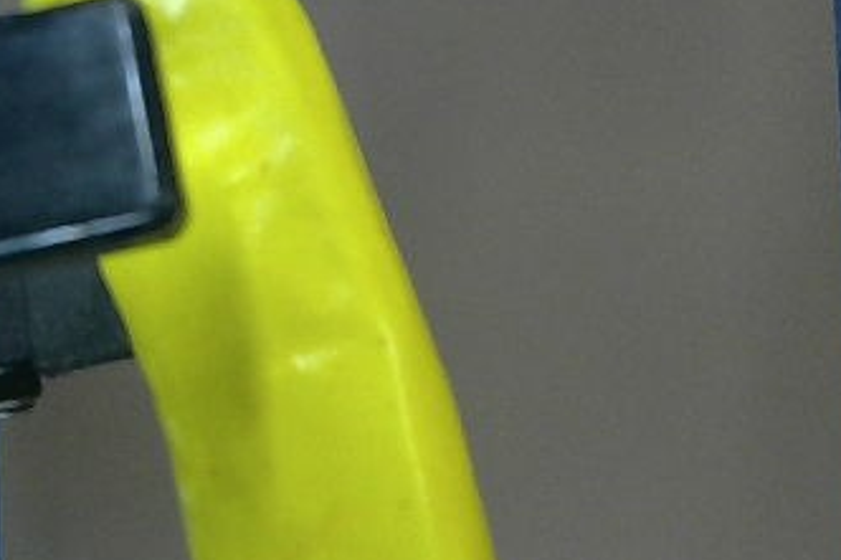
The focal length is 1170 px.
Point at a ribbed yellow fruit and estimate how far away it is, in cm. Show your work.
Location: (282, 335)
Opposite edges: (132, 333), (402, 264)
Apparent span = √((402 − 132)² + (333 − 264)²) = 279 px
Physical span ≈ 3.5 cm
Distance = focal length × physical span / apparent span = 1170 × 3.5 / 279 = 14.7 cm
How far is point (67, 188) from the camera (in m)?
0.109
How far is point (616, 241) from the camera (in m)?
0.405
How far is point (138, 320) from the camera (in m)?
0.146
